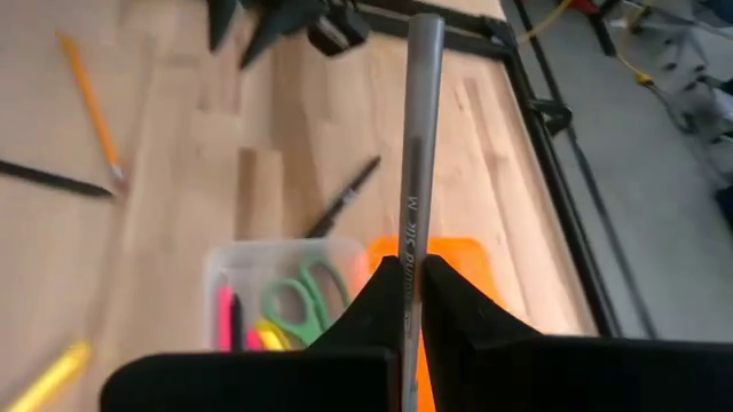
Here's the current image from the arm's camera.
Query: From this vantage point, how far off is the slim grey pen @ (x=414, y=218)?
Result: Around 9.7 cm.
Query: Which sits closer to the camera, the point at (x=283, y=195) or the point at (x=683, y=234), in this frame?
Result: The point at (x=283, y=195).
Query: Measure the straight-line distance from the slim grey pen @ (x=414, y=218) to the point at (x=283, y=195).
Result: Around 29.7 cm.
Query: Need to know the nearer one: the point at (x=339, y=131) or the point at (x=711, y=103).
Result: The point at (x=339, y=131).
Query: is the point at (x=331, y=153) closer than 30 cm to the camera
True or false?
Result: False.
